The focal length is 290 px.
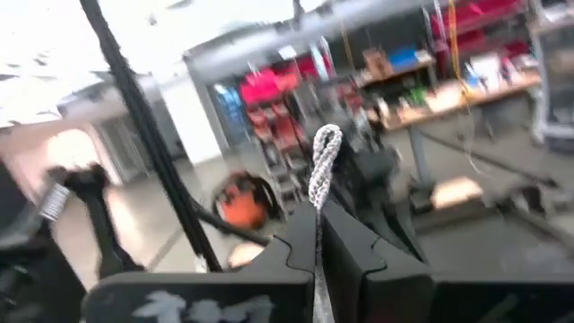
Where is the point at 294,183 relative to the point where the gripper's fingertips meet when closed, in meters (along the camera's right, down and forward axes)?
(0.040, 0.142, 2.240)

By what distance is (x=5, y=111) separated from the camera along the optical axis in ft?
13.336

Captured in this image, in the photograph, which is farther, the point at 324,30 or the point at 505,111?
the point at 324,30

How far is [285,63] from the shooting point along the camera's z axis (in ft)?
12.259

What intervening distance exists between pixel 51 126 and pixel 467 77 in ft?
18.160

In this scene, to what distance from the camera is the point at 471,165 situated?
2.751 m

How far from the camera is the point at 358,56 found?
4738mm

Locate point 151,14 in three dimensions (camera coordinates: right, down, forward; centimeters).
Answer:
(-191.3, -207.3, 400.7)

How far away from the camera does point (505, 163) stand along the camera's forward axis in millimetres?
2559

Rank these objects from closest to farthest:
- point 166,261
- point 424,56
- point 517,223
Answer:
point 517,223 < point 166,261 < point 424,56

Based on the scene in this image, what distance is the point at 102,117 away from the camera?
470.9 centimetres

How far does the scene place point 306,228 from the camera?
80mm

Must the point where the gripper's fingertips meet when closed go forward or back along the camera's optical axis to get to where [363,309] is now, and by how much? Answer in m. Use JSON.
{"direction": "back", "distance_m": 0.049}

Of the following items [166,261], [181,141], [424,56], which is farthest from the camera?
[181,141]

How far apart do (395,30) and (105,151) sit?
5142mm

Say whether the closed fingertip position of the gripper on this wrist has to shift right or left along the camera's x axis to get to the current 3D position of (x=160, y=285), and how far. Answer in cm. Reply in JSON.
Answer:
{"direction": "left", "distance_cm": 2.6}

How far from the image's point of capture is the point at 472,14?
4042 mm

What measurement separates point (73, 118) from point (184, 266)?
3.582m

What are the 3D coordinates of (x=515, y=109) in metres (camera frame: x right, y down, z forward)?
(2.536, -0.609, 3.208)

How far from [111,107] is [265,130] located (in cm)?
360.3

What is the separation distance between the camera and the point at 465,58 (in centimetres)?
408.4

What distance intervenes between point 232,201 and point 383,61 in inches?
121.25

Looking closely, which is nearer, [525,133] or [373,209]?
[373,209]

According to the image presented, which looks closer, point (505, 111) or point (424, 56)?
point (505, 111)

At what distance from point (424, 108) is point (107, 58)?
2.145 meters

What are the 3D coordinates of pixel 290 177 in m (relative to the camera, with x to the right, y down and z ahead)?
(0.015, 0.111, 2.366)

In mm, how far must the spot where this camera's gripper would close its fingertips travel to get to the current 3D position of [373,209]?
263
